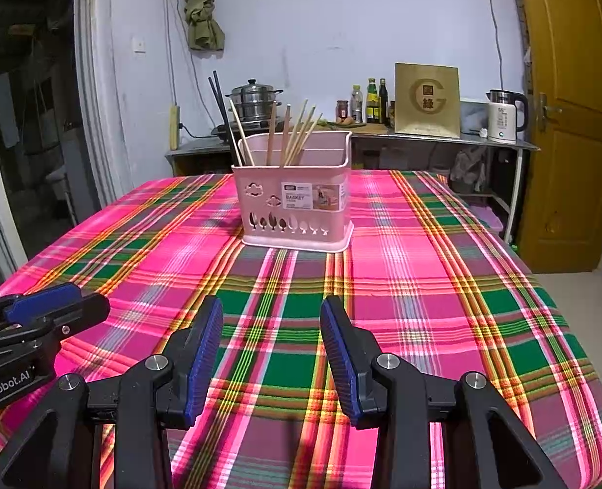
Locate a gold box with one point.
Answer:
(426, 100)

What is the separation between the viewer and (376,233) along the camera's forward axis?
16.46 inches

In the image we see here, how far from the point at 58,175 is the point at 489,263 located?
2805mm

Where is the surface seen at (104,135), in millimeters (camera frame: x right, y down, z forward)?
(-851, -474, 1056)

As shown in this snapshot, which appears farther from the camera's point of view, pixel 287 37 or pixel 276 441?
pixel 287 37

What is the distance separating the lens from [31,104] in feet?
5.705

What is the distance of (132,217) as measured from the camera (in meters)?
0.532

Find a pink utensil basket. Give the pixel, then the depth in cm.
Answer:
(296, 204), 36.6 cm

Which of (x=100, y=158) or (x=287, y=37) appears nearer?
(x=100, y=158)

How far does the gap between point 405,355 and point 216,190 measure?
54.6 cm

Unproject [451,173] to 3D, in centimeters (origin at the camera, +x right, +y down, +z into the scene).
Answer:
(82.4, -36.9, 146.0)

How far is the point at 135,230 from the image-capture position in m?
0.472

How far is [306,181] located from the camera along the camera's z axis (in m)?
0.346

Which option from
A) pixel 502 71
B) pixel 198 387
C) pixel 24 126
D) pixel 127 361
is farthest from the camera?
pixel 24 126

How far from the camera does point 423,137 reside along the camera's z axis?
45.17 inches

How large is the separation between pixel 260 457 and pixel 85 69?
1.526 metres

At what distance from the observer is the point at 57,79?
1827 millimetres

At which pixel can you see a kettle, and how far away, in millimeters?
(505, 115), 1000 millimeters

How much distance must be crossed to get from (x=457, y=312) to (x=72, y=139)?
2.114 meters

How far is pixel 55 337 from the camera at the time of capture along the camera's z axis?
0.106 m

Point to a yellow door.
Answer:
(566, 95)
